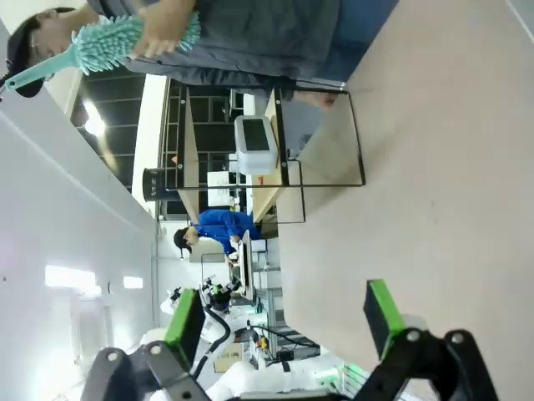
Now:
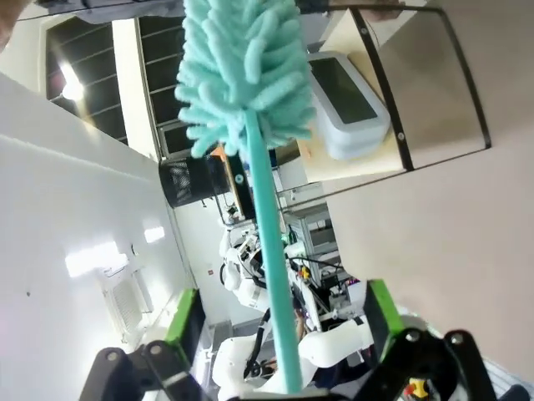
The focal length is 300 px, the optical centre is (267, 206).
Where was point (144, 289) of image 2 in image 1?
[109, 327]
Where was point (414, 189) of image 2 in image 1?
[328, 230]
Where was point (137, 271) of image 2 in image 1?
[107, 307]
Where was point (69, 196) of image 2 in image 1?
[65, 216]
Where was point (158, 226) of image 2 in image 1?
[138, 277]
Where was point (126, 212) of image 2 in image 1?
[112, 252]
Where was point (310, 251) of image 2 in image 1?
[272, 322]
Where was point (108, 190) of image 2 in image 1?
[101, 225]
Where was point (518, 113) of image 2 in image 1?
[379, 152]
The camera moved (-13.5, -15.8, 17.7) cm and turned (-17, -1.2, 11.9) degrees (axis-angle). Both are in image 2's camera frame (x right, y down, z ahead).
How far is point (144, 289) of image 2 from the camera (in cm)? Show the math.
In image 1: (109, 327)
Lens distortion: too large to triangulate
Depth ~ 353.6 cm
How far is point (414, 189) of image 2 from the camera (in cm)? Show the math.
In image 1: (328, 230)
Lens distortion: too large to triangulate
Depth ~ 54.5 cm
